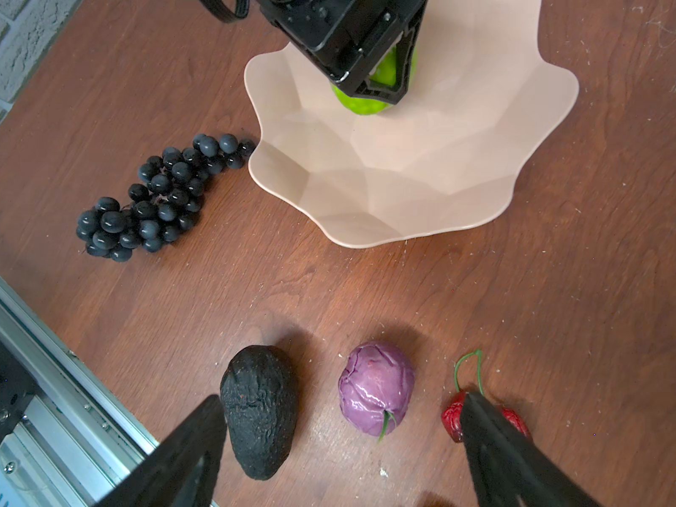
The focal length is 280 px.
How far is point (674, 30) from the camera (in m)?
0.25
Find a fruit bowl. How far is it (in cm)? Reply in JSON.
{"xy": [411, 171], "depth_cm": 26.6}
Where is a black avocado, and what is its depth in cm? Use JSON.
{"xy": [259, 382], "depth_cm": 21.0}
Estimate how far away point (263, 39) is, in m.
0.35
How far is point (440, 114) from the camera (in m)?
0.27
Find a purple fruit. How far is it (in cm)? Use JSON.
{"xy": [377, 379], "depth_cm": 19.5}
